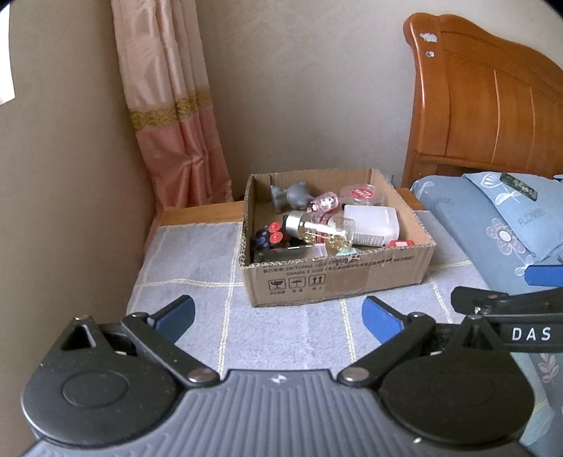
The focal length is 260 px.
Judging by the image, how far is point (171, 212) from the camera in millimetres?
541

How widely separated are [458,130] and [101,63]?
3.649ft

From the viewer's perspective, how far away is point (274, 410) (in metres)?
0.048

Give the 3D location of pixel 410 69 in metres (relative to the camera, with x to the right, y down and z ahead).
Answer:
(0.502, -0.631, 0.747)

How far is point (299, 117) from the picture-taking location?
0.912 m

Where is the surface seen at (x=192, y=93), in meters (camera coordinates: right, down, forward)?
(-0.234, -0.397, 0.627)

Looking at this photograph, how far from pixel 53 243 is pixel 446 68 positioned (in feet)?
3.948

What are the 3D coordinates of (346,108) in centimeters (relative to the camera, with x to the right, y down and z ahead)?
(26.0, -48.0, 87.8)

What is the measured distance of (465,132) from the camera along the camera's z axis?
70.5 centimetres

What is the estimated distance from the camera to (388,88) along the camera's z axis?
81.0 centimetres

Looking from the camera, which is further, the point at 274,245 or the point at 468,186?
the point at 468,186

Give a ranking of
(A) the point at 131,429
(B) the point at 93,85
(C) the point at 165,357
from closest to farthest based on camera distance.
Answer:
(A) the point at 131,429 < (C) the point at 165,357 < (B) the point at 93,85

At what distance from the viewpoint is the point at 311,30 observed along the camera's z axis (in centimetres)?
69.6

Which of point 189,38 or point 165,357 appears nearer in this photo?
point 165,357

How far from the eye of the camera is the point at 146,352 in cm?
7.0

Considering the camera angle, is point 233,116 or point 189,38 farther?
point 233,116

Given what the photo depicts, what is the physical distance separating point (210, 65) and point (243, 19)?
8.46 inches

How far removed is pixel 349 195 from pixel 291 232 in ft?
0.466

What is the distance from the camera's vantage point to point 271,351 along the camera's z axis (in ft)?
0.952

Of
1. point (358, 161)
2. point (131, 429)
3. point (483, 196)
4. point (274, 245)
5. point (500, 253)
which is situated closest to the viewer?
point (131, 429)

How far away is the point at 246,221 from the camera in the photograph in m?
0.369

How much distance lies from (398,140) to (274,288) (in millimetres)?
921

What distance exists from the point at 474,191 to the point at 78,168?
1.159m
